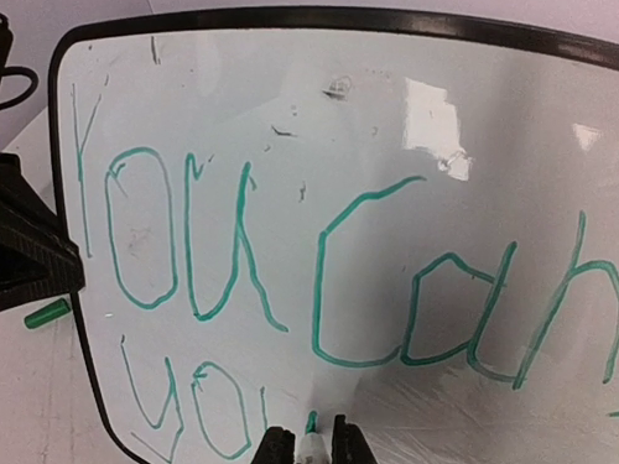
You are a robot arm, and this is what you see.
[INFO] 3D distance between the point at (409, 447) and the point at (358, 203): 7.8 cm
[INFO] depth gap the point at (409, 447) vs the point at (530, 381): 2.2 cm
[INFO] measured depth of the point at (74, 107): 13.4 cm
